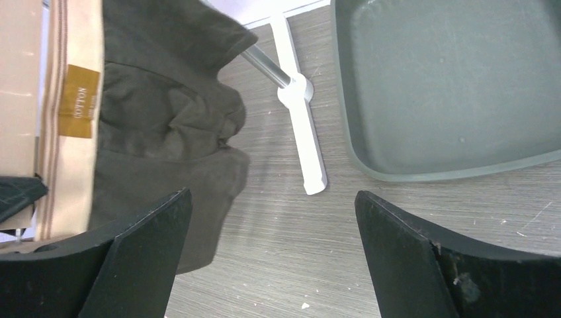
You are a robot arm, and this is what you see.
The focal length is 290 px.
[request] Sideways distance, fingertips to the cloth near x=172, y=116? Round it. Don't use digits.
[reply] left: eleven centimetres
[request] Camera-to-cloth near x=172, y=116 range? Round it. Don't use digits.
[reply] thirty-one centimetres
